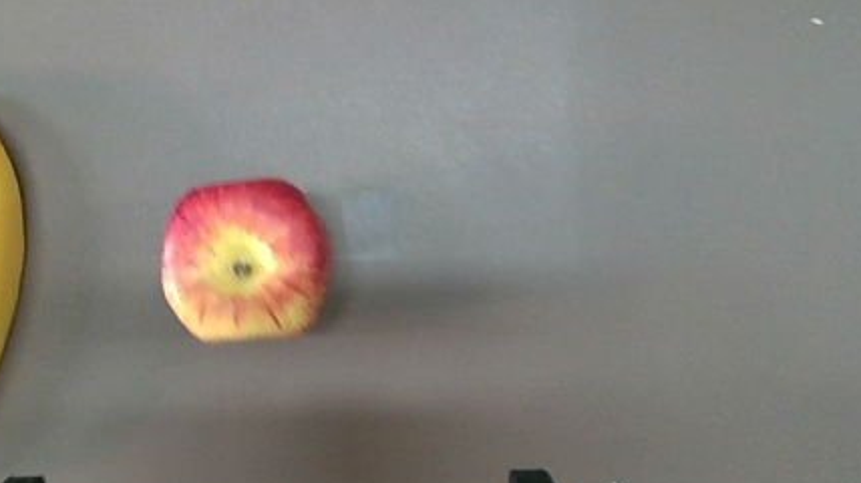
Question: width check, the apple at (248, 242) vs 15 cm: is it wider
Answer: Nope.

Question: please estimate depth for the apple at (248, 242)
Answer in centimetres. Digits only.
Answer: 30.7

